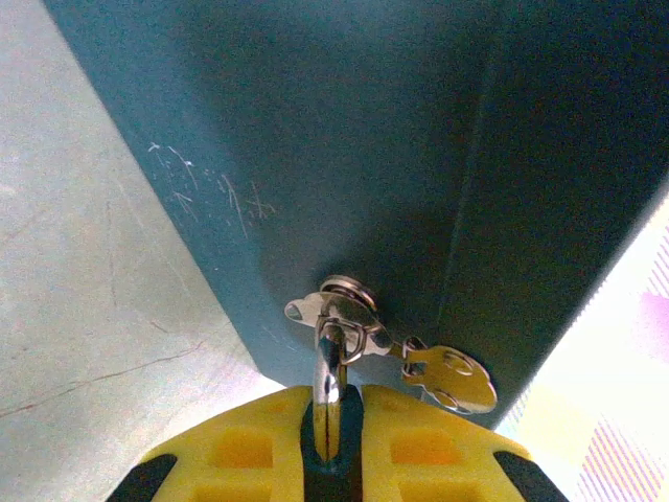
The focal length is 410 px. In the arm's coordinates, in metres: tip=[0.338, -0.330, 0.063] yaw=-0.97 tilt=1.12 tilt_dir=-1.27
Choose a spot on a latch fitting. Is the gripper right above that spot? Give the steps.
Latch fitting: at (340, 307)
Spot straight below the gripper: (188, 340)
Offset right in the image: about 0.004 m
Offset up in the image: about 0.029 m
Image right, in the arm's axes = (cos(yaw), sin(yaw)) = (cos(-0.97), sin(-0.97)) = (0.565, -0.825)
Image up, in the arm's axes = (-sin(yaw), cos(yaw)) = (0.825, 0.565)
Move = offset right * image right + offset up * image up = 0.004 * (0.565, -0.825) + 0.029 * (0.825, 0.565) = (0.026, 0.013) m
Goal = tip + move = (0.338, -0.330) + (0.026, 0.013) = (0.364, -0.317) m
Length of the move = sqrt(0.026^2 + 0.013^2) = 0.029 m
Lined up (within 0.02 m)? 0.029 >= 0.02, so no
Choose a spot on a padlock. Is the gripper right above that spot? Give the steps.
Padlock: at (329, 382)
Spot straight below the gripper: (188, 340)
Offset right in the image: about -0.008 m (measured in the arm's xy plane; from this camera angle, the point appears right of the landing spot)
Offset up in the image: about 0.024 m (measured in the arm's xy plane; from this camera angle, the point appears below the landing spot)
Image right, in the arm's axes = (cos(yaw), sin(yaw)) = (cos(-0.97), sin(-0.97)) = (0.565, -0.825)
Image up, in the arm's axes = (-sin(yaw), cos(yaw)) = (0.825, 0.565)
Move = offset right * image right + offset up * image up = -0.008 * (0.565, -0.825) + 0.024 * (0.825, 0.565) = (0.015, 0.020) m
Goal = tip + move = (0.338, -0.330) + (0.015, 0.020) = (0.353, -0.310) m
Length of the move = sqrt(0.015^2 + 0.020^2) = 0.025 m
Lined up (within 0.02 m)? 0.025 >= 0.02, so no
